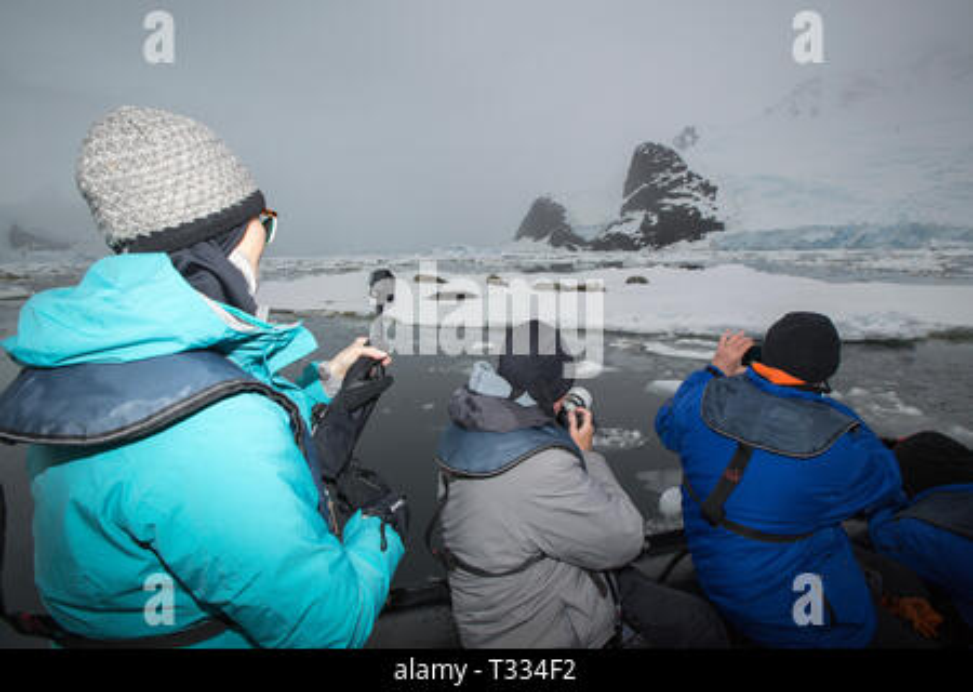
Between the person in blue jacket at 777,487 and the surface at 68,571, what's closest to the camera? The surface at 68,571.
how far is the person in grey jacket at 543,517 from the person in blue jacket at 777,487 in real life 60.5 centimetres.
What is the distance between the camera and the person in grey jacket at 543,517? 110.0 centimetres.
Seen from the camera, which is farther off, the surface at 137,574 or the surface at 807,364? The surface at 807,364.
